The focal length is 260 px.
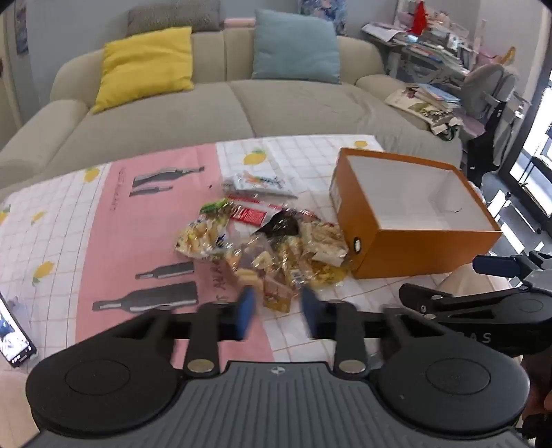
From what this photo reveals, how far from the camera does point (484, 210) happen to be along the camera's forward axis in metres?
0.388

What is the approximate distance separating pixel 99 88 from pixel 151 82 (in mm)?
265

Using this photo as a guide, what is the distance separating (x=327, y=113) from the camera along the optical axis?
32.44 inches

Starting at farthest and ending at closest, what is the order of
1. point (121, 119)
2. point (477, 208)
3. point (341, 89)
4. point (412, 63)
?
point (412, 63) → point (341, 89) → point (121, 119) → point (477, 208)

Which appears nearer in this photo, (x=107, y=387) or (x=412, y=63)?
(x=107, y=387)

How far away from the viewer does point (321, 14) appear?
1.048 m

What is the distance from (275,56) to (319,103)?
398mm

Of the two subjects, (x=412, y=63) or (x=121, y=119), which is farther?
(x=412, y=63)

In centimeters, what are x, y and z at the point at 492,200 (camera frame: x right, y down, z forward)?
(177.9, -25.0, 159.2)

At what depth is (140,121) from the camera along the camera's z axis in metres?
0.703

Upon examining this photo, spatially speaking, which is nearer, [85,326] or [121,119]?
[85,326]

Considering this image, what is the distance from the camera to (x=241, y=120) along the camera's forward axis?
75.5 cm

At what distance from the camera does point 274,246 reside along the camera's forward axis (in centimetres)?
38.8

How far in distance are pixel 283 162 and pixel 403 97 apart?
0.903 metres

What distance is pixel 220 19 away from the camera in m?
0.983

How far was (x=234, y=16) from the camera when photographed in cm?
103.1

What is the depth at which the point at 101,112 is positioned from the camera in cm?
77.4

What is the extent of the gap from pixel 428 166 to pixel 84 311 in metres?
0.696

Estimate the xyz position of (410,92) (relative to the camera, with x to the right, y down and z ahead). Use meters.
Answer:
(0.655, -0.685, 1.032)

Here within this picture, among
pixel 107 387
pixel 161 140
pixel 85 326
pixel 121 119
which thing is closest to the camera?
pixel 107 387

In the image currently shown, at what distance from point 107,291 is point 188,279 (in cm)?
13.9

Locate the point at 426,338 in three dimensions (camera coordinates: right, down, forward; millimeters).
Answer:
(46, 34, 65)
